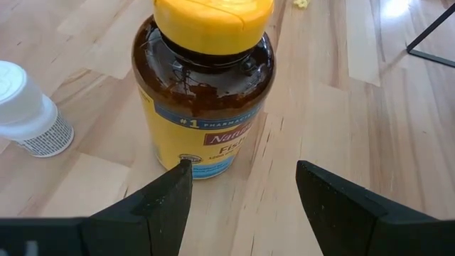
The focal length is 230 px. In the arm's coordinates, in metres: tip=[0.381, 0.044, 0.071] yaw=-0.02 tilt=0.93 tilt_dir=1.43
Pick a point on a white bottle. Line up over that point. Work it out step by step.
White bottle: at (33, 125)
Going straight down, the gripper lands at: (222, 209)
Offset right in the picture: about -0.129 m
Offset up in the picture: about 0.036 m
Picture right, in the arm's axes = (cos(yaw), sin(yaw)) = (cos(-0.02), sin(-0.02)) = (1.000, -0.020)
Picture up, in the arm's axes = (-sin(yaw), cos(yaw)) = (0.020, 1.000)
Move = offset right * picture right + offset up * picture up = -0.129 * (1.000, -0.020) + 0.036 * (0.020, 1.000) = (-0.128, 0.039) m
New position = tip + move = (0.381, 0.044) + (-0.128, 0.039) = (0.253, 0.083) m
Length of the move = sqrt((-0.128)^2 + 0.039^2) = 0.134 m
Lined up already (within 0.02 m)? 0.134 >= 0.02, so no
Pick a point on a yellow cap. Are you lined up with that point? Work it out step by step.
Yellow cap: at (214, 27)
Going straight down, the gripper lands at: (222, 209)
Offset right in the picture: about -0.024 m
Offset up in the picture: about 0.029 m
Picture right, in the arm's axes = (cos(yaw), sin(yaw)) = (cos(-0.02), sin(-0.02)) = (1.000, -0.020)
Picture up, in the arm's axes = (-sin(yaw), cos(yaw)) = (0.020, 1.000)
Move = offset right * picture right + offset up * picture up = -0.024 * (1.000, -0.020) + 0.029 * (0.020, 1.000) = (-0.023, 0.029) m
New position = tip + move = (0.381, 0.044) + (-0.023, 0.029) = (0.358, 0.073) m
Length of the move = sqrt((-0.023)^2 + 0.029^2) = 0.037 m
Lined up (within 0.02 m)? 0.037 >= 0.02, so no
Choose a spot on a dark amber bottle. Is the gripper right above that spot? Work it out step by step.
Dark amber bottle: at (204, 82)
Going straight down, the gripper lands at: (222, 209)
Offset right in the picture: about -0.025 m
Offset up in the picture: about 0.028 m
Picture right, in the arm's axes = (cos(yaw), sin(yaw)) = (cos(-0.02), sin(-0.02)) = (1.000, -0.020)
Picture up, in the arm's axes = (-sin(yaw), cos(yaw)) = (0.020, 1.000)
Move = offset right * picture right + offset up * picture up = -0.025 * (1.000, -0.020) + 0.028 * (0.020, 1.000) = (-0.024, 0.029) m
New position = tip + move = (0.381, 0.044) + (-0.024, 0.029) = (0.357, 0.073) m
Length of the move = sqrt((-0.024)^2 + 0.029^2) = 0.038 m
Lined up (within 0.02 m)? 0.038 >= 0.02, so no
